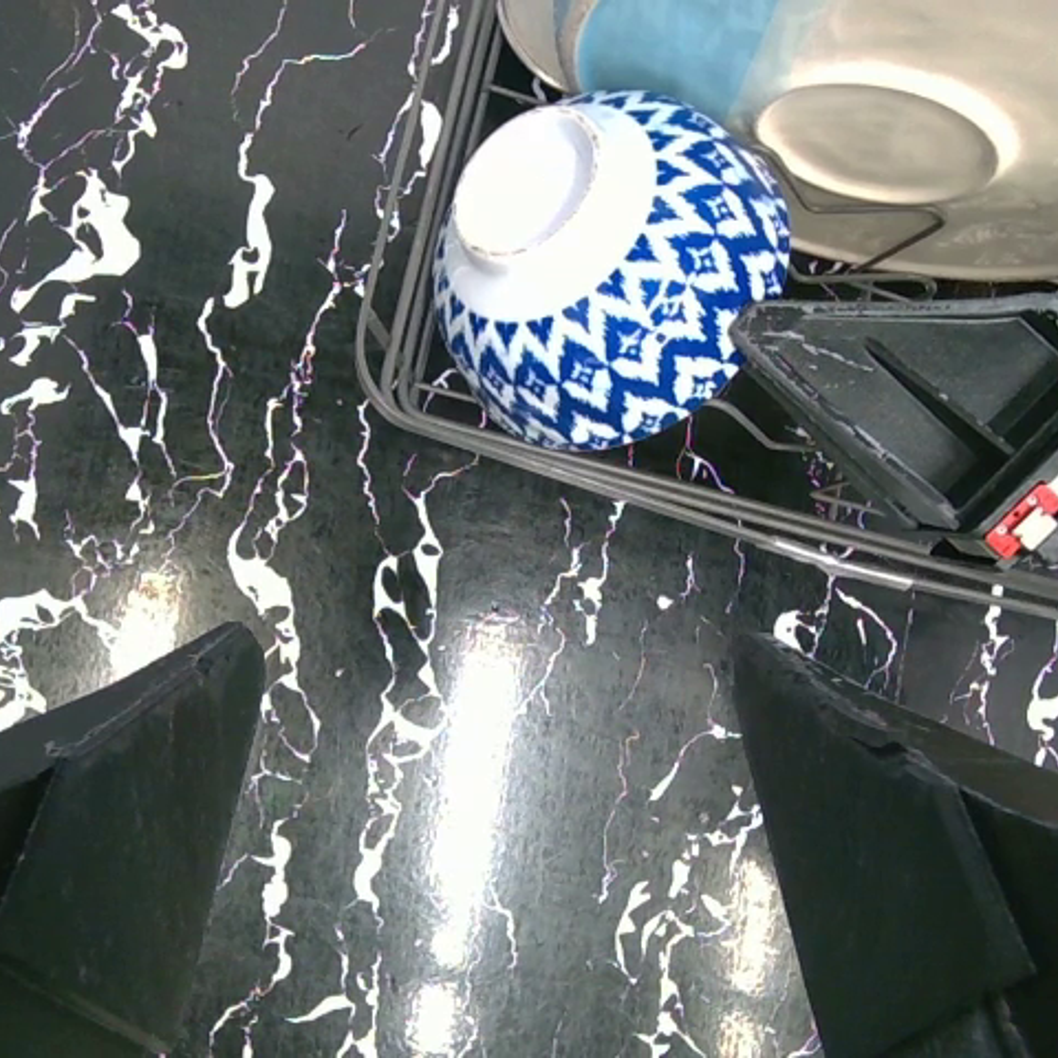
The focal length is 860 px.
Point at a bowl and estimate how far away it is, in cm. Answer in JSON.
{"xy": [613, 230], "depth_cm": 25.1}
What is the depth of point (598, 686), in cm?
34.2
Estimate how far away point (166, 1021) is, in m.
0.11
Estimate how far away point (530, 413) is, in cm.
27.2
